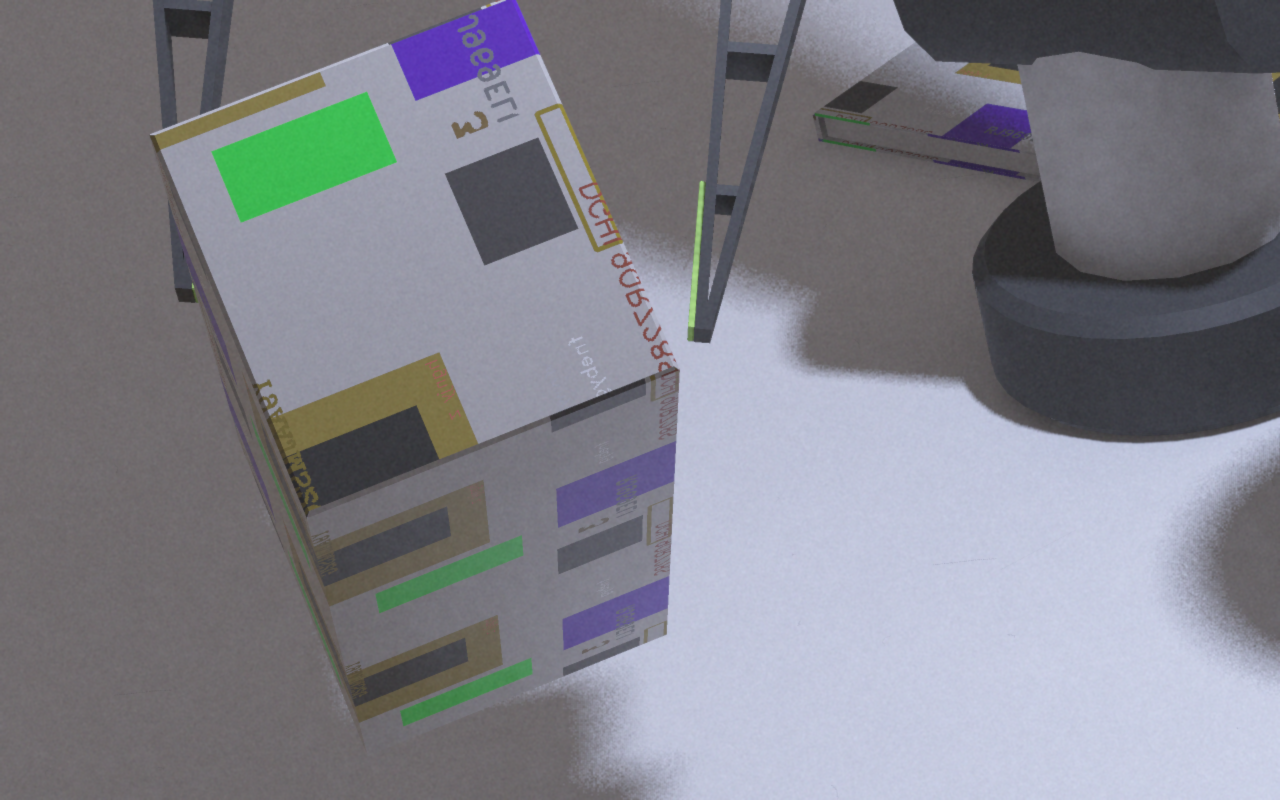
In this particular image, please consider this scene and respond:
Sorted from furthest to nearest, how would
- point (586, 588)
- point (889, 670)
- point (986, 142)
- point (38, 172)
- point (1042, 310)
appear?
point (38, 172), point (986, 142), point (1042, 310), point (889, 670), point (586, 588)

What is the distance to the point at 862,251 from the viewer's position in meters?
1.191

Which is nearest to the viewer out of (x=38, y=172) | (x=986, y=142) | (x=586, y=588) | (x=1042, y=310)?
(x=586, y=588)

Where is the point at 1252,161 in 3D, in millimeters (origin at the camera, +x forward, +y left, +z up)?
(1054, -154, 60)

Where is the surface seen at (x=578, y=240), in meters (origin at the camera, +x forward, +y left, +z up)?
(0.725, 0.011, 0.028)

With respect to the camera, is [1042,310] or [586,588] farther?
[1042,310]

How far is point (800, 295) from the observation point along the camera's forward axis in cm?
117.6

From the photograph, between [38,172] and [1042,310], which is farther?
[38,172]

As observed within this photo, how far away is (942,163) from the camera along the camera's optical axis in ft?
4.026

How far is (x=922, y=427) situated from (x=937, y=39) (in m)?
0.107

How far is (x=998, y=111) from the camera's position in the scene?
1.227m

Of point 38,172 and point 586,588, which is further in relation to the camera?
point 38,172

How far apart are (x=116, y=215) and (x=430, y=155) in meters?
0.616

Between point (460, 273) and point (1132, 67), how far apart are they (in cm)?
35.0

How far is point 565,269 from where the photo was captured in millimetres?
724

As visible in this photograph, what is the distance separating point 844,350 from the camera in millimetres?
1142

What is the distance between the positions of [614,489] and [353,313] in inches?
2.95

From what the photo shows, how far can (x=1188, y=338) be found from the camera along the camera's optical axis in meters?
1.043

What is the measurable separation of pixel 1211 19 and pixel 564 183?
31.5 centimetres

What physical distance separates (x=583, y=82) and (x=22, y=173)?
0.192m

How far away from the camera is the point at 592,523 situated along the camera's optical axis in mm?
788

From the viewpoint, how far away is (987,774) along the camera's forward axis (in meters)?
0.950

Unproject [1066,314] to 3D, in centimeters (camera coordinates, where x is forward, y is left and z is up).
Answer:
(105.7, -10.8, 2.2)
